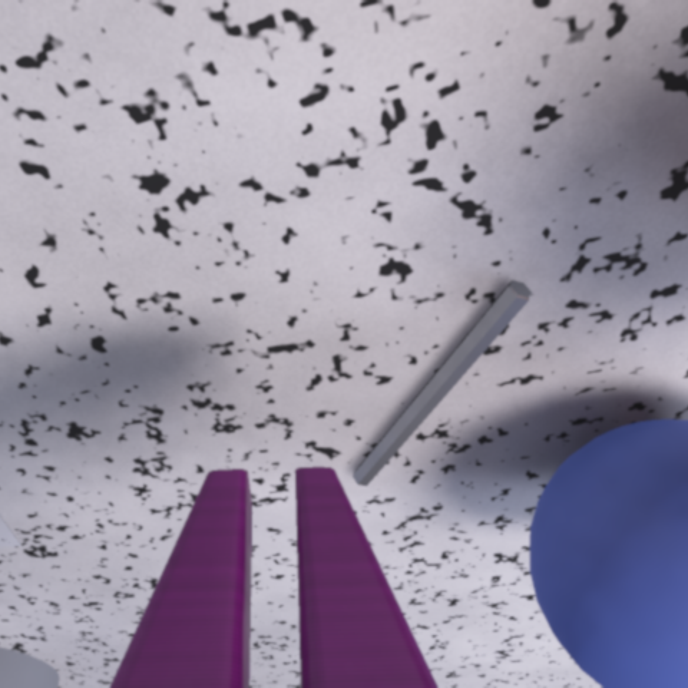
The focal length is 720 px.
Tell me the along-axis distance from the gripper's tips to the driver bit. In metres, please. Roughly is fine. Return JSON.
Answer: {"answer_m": 0.04}
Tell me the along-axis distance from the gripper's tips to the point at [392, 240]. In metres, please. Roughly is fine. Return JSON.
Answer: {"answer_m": 0.04}
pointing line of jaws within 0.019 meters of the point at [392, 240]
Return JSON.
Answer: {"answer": false}
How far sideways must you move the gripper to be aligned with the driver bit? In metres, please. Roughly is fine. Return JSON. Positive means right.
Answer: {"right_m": 0.04}
